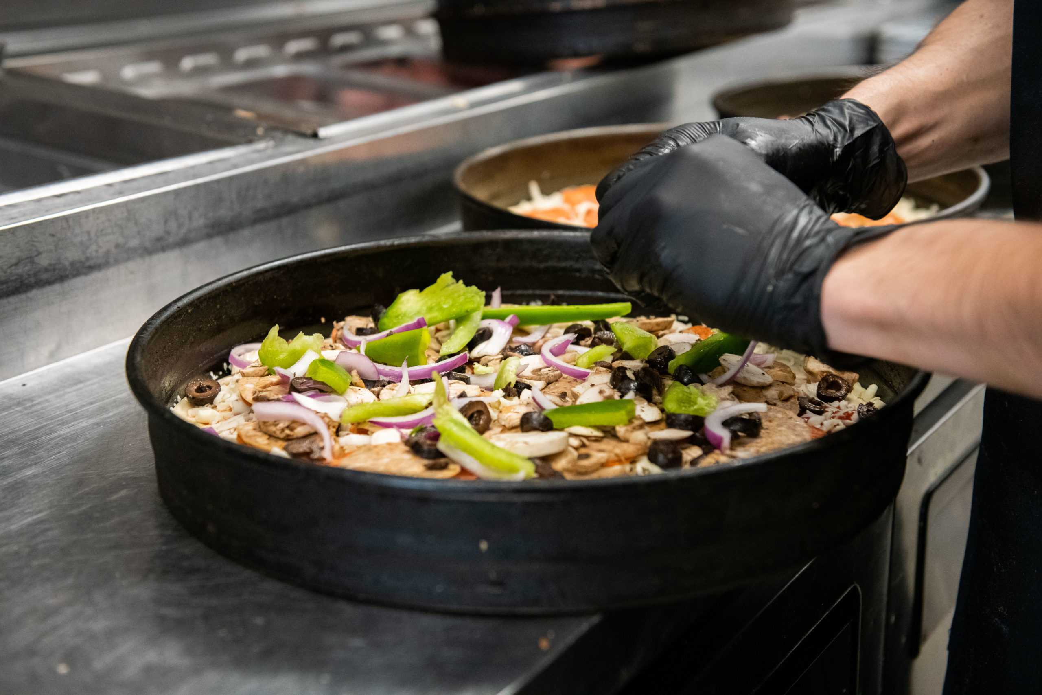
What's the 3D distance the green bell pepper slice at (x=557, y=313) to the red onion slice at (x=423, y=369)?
94 millimetres.
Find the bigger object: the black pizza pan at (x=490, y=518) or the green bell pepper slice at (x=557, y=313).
The black pizza pan.
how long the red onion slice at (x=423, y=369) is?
57 millimetres.
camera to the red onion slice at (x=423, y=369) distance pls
737 millimetres.
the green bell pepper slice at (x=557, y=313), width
10 millimetres.
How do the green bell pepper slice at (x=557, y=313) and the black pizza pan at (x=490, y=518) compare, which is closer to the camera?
The black pizza pan.
